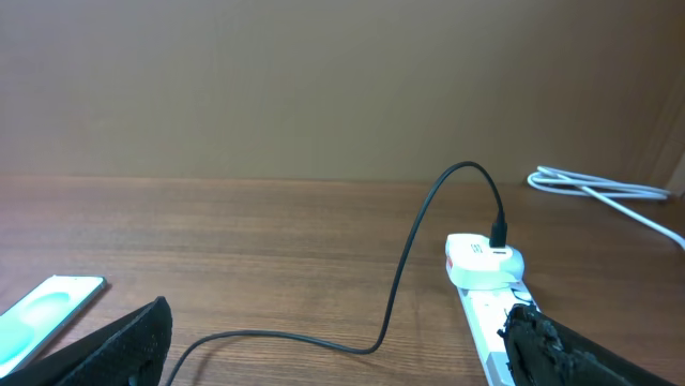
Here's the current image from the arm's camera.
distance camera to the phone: 329 millimeters
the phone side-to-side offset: 290 millimeters to the left
